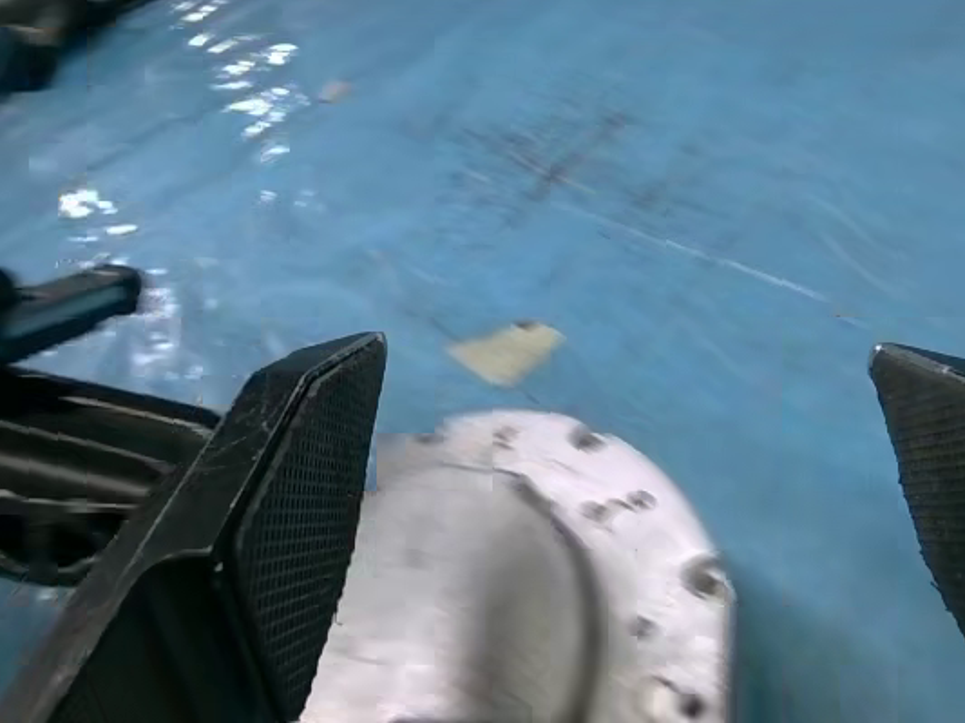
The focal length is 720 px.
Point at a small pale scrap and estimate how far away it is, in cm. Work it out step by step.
Pixel: (507, 352)
Endpoints: (467, 369), (563, 337)
Span in pixels = √((563 − 467)² + (369 − 337)²) = 101 px
Actual span ≈ 3.0 cm
Depth = focal length × actual span ÷ span in pixels = 720 × 3.0 ÷ 101 = 21.4 cm
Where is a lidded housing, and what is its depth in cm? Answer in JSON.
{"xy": [533, 577], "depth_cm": 11.8}
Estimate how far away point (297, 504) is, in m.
0.07
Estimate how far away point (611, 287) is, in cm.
21.5
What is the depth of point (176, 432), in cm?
12.8
